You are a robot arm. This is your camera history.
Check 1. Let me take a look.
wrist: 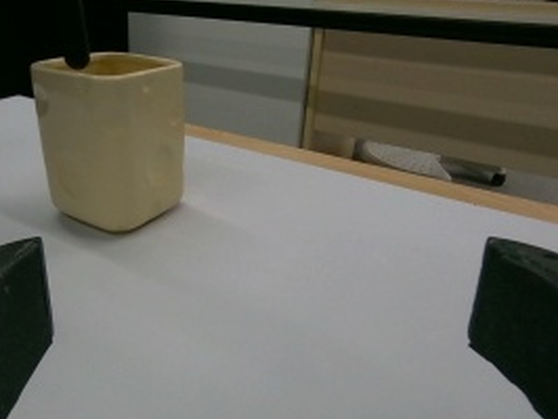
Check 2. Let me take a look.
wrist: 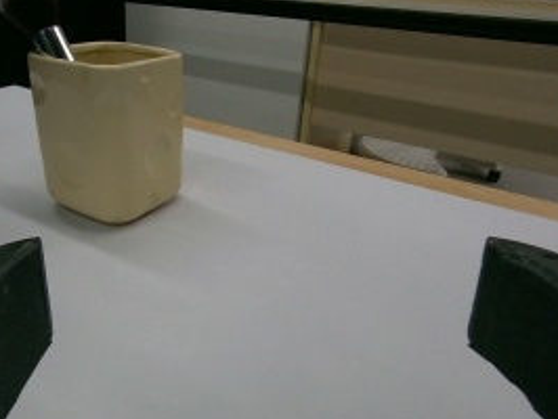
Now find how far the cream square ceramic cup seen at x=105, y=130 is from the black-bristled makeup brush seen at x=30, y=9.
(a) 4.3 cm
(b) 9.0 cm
(b) 9.0 cm
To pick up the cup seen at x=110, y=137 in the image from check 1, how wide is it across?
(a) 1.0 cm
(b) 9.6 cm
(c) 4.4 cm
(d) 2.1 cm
(b) 9.6 cm
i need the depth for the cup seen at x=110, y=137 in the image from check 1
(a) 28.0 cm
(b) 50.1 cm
(a) 28.0 cm
